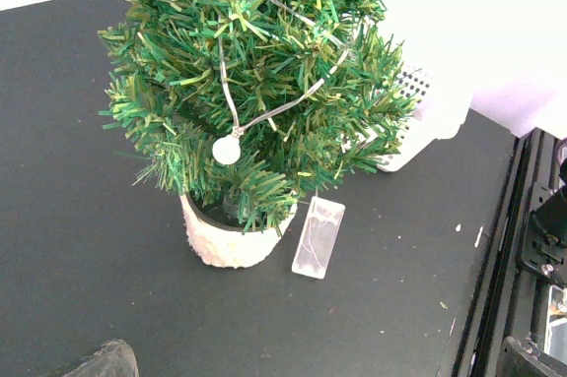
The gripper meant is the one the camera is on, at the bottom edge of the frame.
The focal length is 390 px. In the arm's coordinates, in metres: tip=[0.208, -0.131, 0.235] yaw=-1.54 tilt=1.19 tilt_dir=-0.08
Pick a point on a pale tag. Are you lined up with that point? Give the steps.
Pale tag: at (318, 238)
Spot straight below the gripper: below the image
Offset right in the image ≈ 0.047 m
Offset up in the image ≈ 0.208 m
Image right, in the arm's axes = (cos(yaw), sin(yaw)) = (cos(-1.54), sin(-1.54)) = (0.031, -1.000)
Image up, in the arm's axes = (-sin(yaw), cos(yaw)) = (1.000, 0.031)
Move = offset right × image right + offset up × image up = 0.047 × (0.031, -1.000) + 0.208 × (1.000, 0.031) = (0.209, -0.041) m
Target = tip + move = (0.208, -0.131) + (0.209, -0.041) = (0.417, -0.172) m
Length of the move = √(0.209² + (-0.041)²) = 0.213 m
Lined up (within 0.02 m)? 0.213 ≥ 0.02, so no
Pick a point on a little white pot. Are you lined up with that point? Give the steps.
Little white pot: at (228, 242)
Spot straight below the gripper: below the image
Offset right in the image ≈ -0.035 m
Offset up in the image ≈ 0.170 m
Image right, in the arm's axes = (cos(yaw), sin(yaw)) = (cos(-1.54), sin(-1.54)) = (0.031, -1.000)
Image up, in the arm's axes = (-sin(yaw), cos(yaw)) = (1.000, 0.031)
Move = offset right × image right + offset up × image up = -0.035 × (0.031, -1.000) + 0.170 × (1.000, 0.031) = (0.169, 0.040) m
Target = tip + move = (0.208, -0.131) + (0.169, 0.040) = (0.377, -0.091) m
Length of the move = √(0.169² + 0.040²) = 0.174 m
Lined up (within 0.02 m)? 0.174 ≥ 0.02, so no
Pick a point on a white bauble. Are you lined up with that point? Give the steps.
White bauble: at (228, 150)
Spot straight below the gripper: below the image
Offset right in the image ≈ -0.041 m
Offset up in the image ≈ 0.137 m
Image right, in the arm's axes = (cos(yaw), sin(yaw)) = (cos(-1.54), sin(-1.54)) = (0.031, -1.000)
Image up, in the arm's axes = (-sin(yaw), cos(yaw)) = (1.000, 0.031)
Move = offset right × image right + offset up × image up = -0.041 × (0.031, -1.000) + 0.137 × (1.000, 0.031) = (0.136, 0.045) m
Target = tip + move = (0.208, -0.131) + (0.136, 0.045) = (0.344, -0.086) m
Length of the move = √(0.136² + 0.045²) = 0.143 m
Lined up (within 0.02 m)? 0.143 ≥ 0.02, so no
